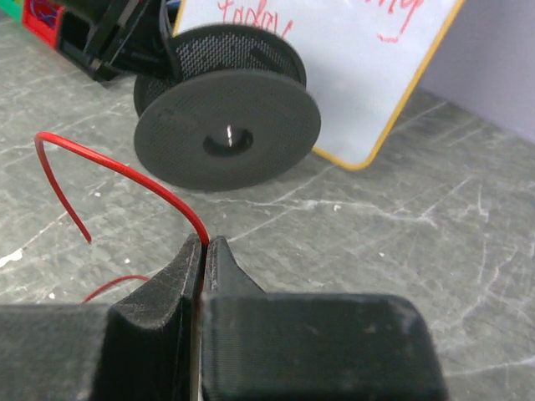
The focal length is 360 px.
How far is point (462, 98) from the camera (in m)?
0.52
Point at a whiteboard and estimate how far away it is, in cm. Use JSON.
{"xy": [365, 42], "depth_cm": 41.3}
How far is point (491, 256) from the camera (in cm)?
40.9
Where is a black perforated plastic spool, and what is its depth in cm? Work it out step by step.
Position in the image: (254, 100)
Endpoints: (134, 137), (319, 123)
Apparent size = √((319 − 134)² + (137 − 123)²) = 186 px
True size ≈ 18.3 cm
Distance from the camera = focal length × true size / apparent size = 360 × 18.3 / 186 = 35.4 cm
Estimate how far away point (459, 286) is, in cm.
39.5
